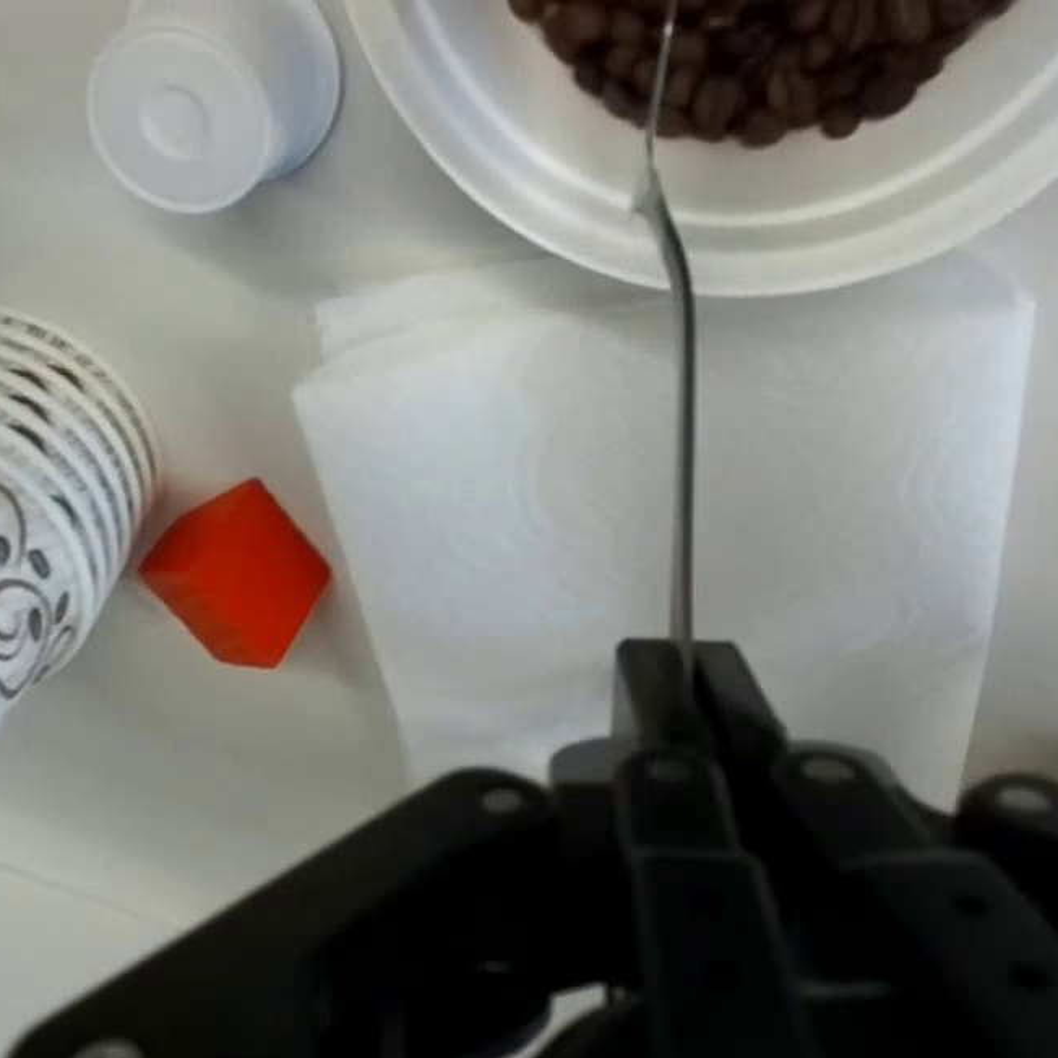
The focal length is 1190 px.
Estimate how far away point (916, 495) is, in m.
0.30
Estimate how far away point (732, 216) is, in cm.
26.1
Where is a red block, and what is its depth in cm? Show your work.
Location: (234, 573)
Opposite edges: (185, 513), (297, 635)
Size in pixels = sqrt((297 - 185)^2 + (635 - 513)^2) = 166 px
Actual size ≈ 4.9 cm
Distance = focal length * actual size / size in pixels = 1190 * 4.9 / 166 = 35.1 cm
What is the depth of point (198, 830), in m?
0.46
